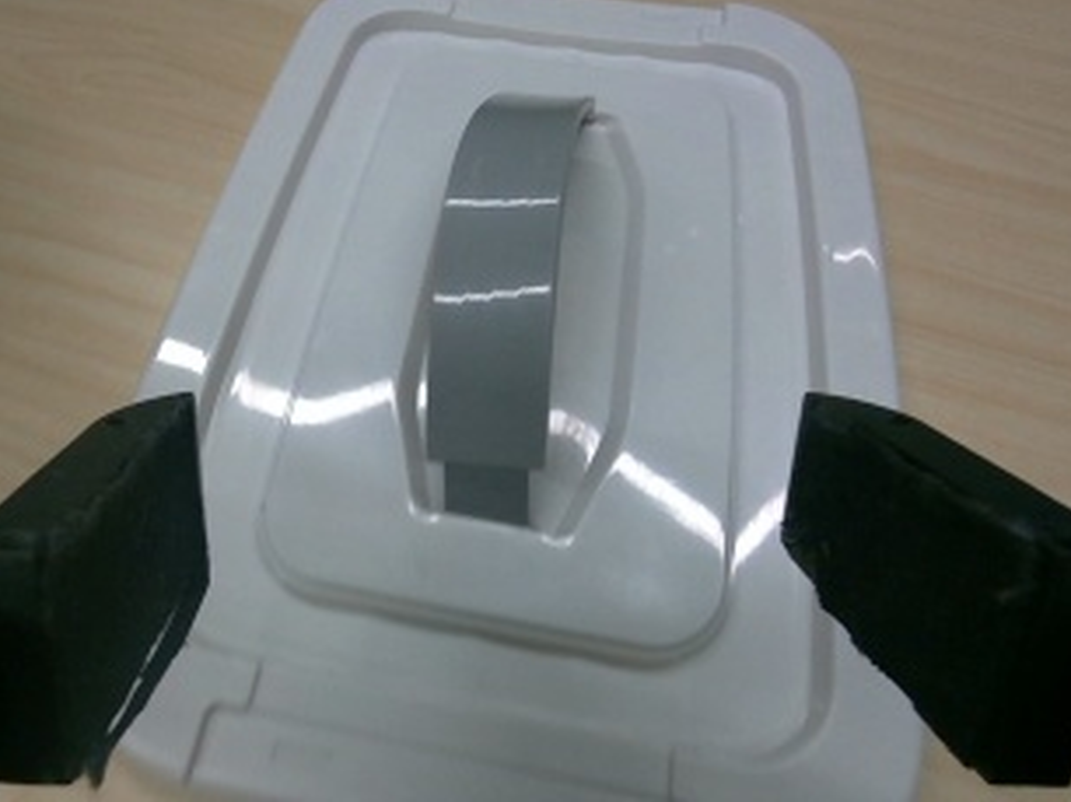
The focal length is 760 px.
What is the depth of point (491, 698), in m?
0.151
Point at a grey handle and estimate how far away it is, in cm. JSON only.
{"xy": [502, 320], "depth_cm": 14.5}
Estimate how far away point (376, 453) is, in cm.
17.8
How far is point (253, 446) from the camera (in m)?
0.180
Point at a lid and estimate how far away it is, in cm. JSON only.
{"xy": [530, 383], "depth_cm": 14.5}
